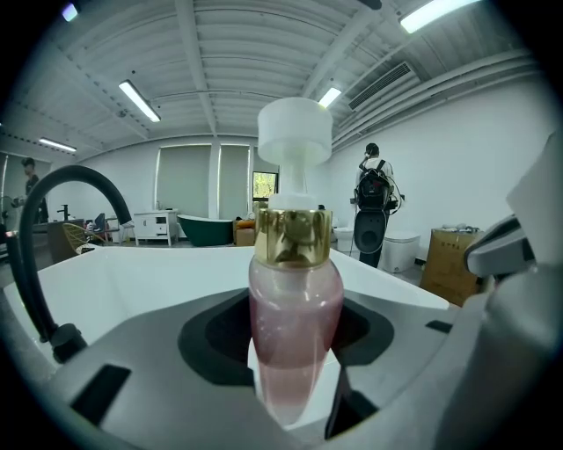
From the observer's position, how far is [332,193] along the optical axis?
367.2 centimetres

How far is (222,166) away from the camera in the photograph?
3046 mm

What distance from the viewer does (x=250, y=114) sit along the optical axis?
2.331m

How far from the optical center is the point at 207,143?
110.32 inches

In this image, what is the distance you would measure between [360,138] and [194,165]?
3991 millimetres

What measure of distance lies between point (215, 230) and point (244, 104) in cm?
260.4

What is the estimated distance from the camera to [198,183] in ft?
9.496

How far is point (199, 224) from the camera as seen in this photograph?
235.8cm

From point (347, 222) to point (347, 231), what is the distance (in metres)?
0.895

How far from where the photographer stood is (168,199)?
268.8cm

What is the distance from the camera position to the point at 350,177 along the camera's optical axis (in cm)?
294.8

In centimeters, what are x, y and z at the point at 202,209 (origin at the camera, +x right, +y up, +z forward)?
(-202.5, 35.5, 300.3)

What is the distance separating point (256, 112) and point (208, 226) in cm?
257.1

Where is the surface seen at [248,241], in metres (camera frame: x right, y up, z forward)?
(-0.599, -0.296, 2.188)

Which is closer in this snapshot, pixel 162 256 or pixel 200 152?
pixel 162 256

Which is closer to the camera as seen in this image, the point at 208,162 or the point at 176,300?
the point at 176,300

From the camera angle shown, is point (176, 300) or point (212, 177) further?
point (212, 177)
